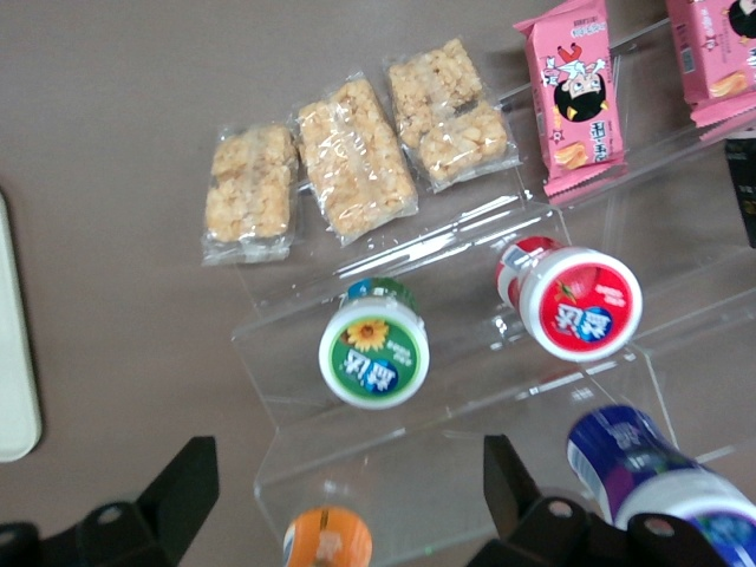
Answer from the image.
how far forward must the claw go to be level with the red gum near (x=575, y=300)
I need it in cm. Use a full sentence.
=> Ignoring sideways offset, the red gum near (x=575, y=300) is ahead of the fingertips along the gripper's pointing direction by 6.9cm.
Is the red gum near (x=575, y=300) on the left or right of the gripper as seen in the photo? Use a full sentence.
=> With the gripper as reference, the red gum near (x=575, y=300) sits to the right.
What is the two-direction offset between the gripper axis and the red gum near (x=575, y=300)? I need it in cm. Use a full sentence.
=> It's 10.2cm to the right and 3.7cm up in the gripper's frame.
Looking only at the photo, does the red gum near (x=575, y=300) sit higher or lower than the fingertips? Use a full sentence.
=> In the photo, the red gum near (x=575, y=300) appears higher than the fingertips.
